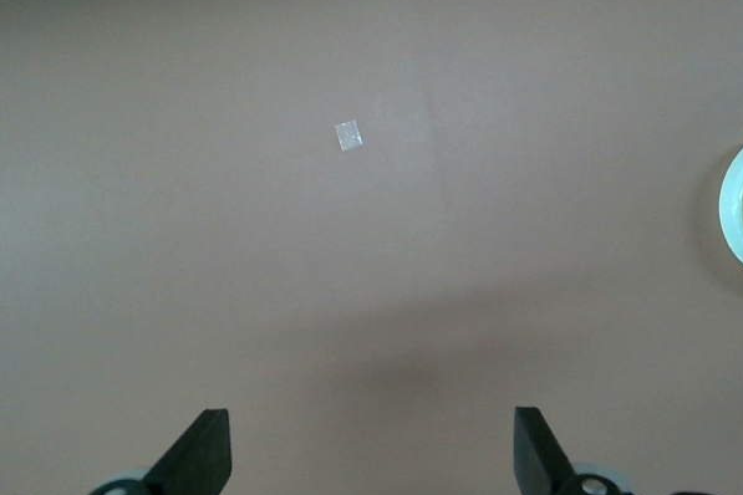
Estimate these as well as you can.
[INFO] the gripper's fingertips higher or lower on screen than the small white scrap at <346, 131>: lower
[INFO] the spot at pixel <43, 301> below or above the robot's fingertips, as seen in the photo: above
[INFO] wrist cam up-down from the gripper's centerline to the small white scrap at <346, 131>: 14.7 centimetres up
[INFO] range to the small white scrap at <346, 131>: 54.5 centimetres
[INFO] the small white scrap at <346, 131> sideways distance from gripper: 5.3 centimetres to the left
